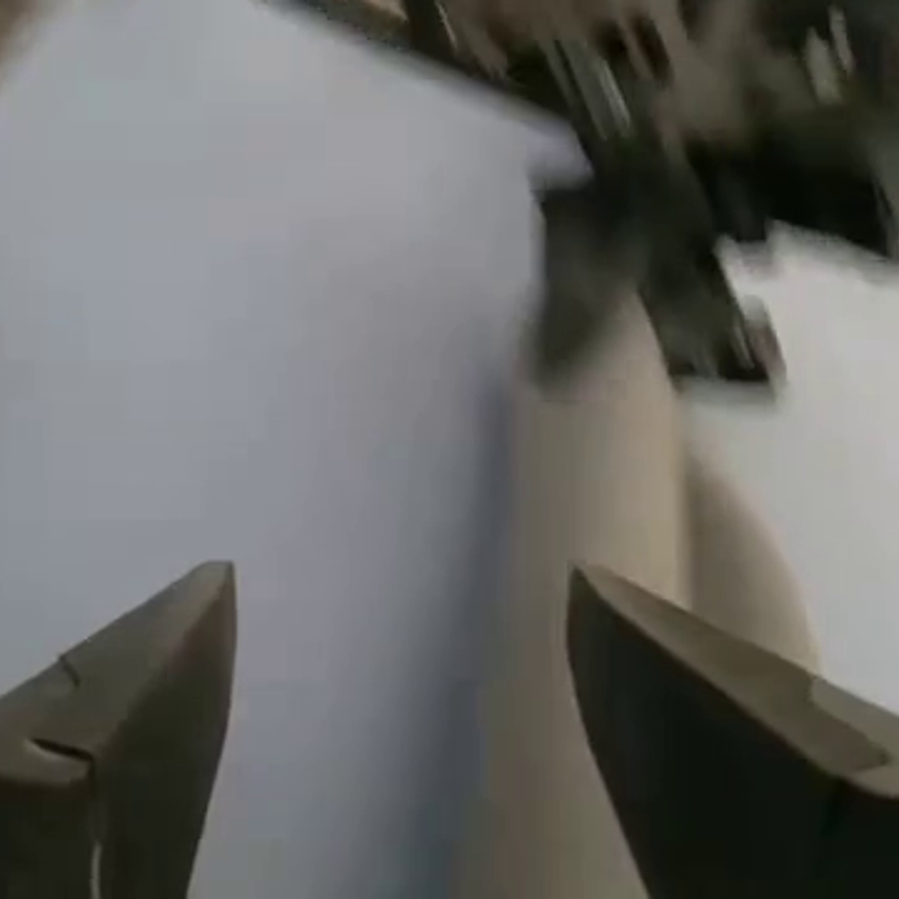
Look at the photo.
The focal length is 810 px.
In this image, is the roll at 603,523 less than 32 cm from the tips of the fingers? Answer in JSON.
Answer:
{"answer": true}
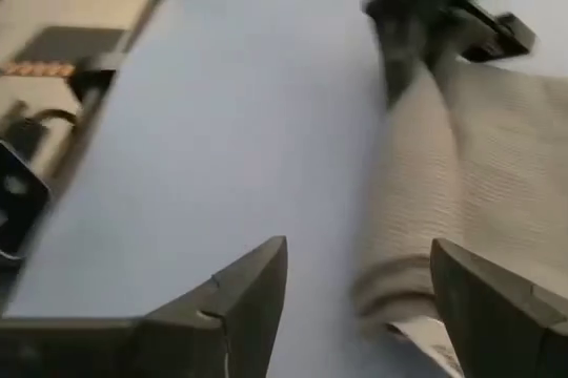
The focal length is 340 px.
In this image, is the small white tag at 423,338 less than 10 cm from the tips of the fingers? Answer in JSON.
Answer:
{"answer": true}
